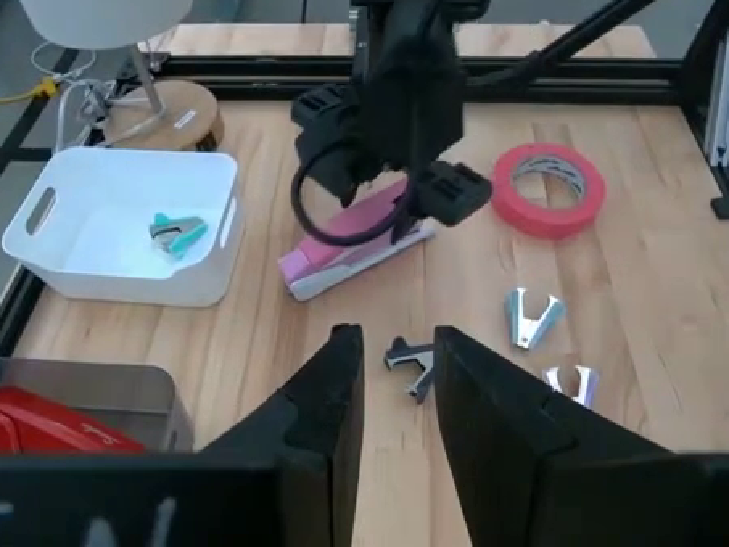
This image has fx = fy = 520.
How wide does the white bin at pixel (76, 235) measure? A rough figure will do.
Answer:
21 cm
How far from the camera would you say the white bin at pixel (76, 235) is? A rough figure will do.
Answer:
55 cm
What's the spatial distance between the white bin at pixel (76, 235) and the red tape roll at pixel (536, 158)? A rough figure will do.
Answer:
51 cm
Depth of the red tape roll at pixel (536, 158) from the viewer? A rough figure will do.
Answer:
59 cm
